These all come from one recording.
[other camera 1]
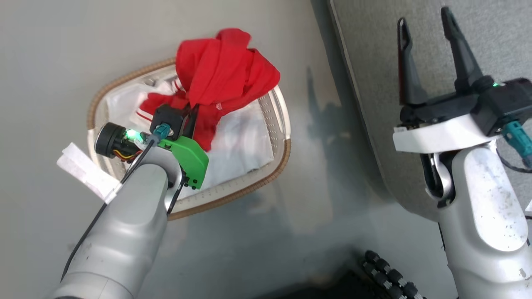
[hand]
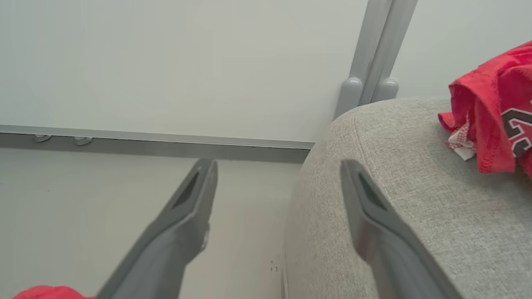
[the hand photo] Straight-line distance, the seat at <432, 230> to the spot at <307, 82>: 44cm.
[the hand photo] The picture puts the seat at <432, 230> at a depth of 19cm.
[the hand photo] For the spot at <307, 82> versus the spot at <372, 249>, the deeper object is the spot at <307, 82>.
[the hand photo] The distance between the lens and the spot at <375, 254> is 8cm.
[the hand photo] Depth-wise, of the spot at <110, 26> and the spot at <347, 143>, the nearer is the spot at <347, 143>.
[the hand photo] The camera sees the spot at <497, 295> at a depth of 15cm.
